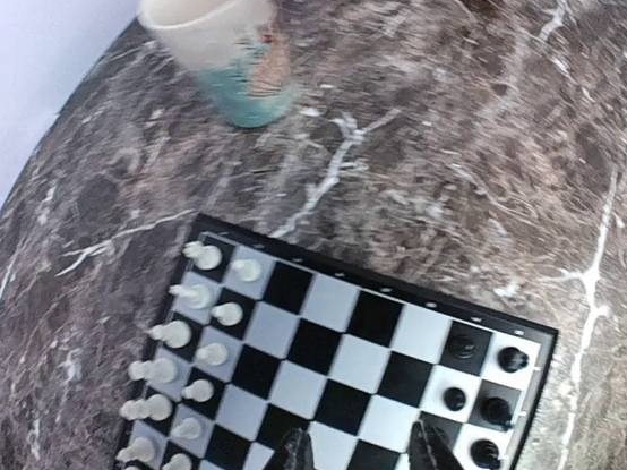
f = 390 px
Query: Suppose you drive the end effector forward by 10 cm. Would you still come up short of the marble?
A: No
B: Yes
Result: B
Query: Does the black pawn @ 483,451 lie closer than 7 cm to the tips of the claw?
A: No
B: Yes
Result: A
Query: Quick one: depth of the board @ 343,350?
A: 17 cm
B: 25 cm
C: 37 cm
Result: B
Query: need to line up on the marble, how much each way
A: right: 12 cm, down: 3 cm
B: right: 12 cm, up: 3 cm
C: left: 12 cm, up: 3 cm
D: left: 12 cm, down: 3 cm
Result: B
Query: what sideways move puts the gripper in line with the board?
Result: left: 1 cm
